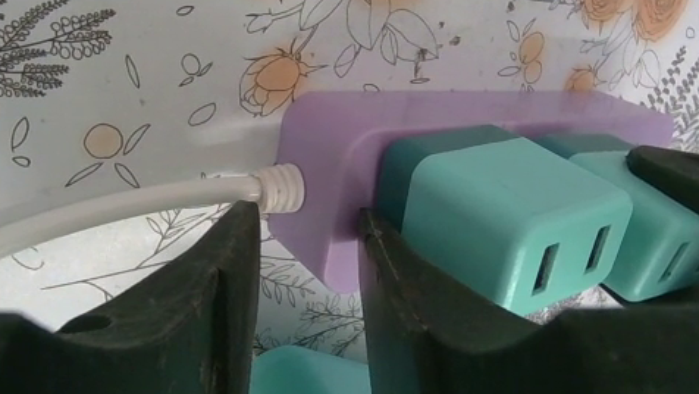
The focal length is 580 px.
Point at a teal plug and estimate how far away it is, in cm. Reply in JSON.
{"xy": [520, 224], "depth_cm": 11.3}
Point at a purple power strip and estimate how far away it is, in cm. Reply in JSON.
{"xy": [338, 134], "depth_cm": 14.3}
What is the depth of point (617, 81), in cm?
24.5
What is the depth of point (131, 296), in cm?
8.8
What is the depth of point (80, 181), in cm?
14.1
